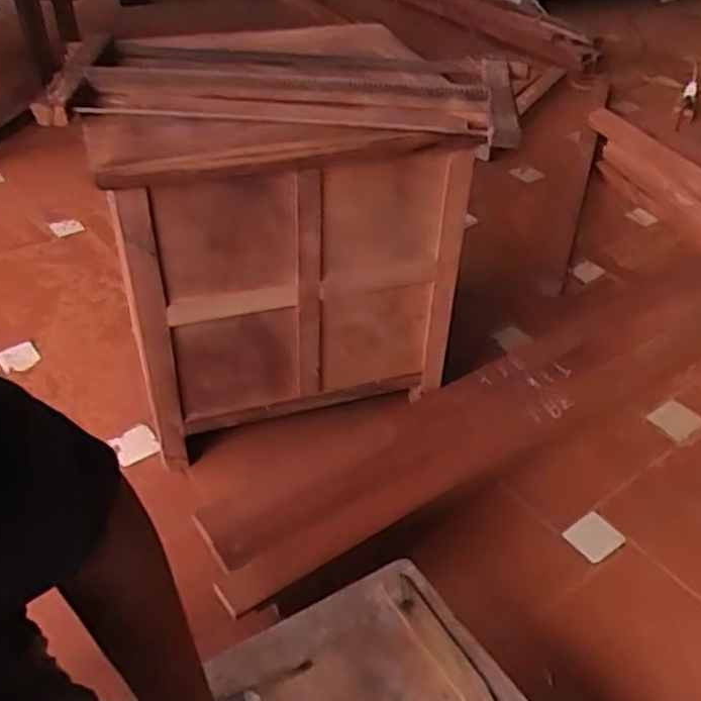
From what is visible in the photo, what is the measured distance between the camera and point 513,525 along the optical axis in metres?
1.005

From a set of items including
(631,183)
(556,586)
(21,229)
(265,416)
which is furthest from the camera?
(631,183)

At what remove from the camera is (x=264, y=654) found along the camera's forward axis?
2.475ft

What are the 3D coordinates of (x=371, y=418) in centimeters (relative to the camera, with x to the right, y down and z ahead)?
(3.2, 10.5, 113.0)

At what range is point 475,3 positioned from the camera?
95.21 inches

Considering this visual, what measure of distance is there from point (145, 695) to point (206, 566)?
402mm

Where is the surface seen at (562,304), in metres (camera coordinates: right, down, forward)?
(0.403, -0.088, 1.398)

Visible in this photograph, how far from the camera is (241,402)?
104.6cm

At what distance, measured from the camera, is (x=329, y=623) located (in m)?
0.778

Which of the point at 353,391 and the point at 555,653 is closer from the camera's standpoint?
the point at 555,653

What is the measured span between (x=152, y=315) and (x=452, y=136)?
41.2 cm

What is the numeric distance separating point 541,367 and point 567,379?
0.046m

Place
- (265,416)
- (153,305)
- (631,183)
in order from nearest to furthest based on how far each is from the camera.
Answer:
(153,305) → (265,416) → (631,183)

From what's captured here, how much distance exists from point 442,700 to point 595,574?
1.185 ft

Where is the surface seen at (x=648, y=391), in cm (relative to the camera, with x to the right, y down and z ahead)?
(49.5, 6.8, 121.4)

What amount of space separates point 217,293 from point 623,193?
1.157 m

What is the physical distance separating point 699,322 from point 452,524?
2.222 feet

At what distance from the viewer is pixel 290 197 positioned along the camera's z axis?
85.2cm

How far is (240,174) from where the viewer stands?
81.4 cm

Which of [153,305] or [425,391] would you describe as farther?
[425,391]

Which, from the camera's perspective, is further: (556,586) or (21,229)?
(21,229)

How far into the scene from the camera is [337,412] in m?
1.136

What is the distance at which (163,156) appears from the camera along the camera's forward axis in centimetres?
78.3
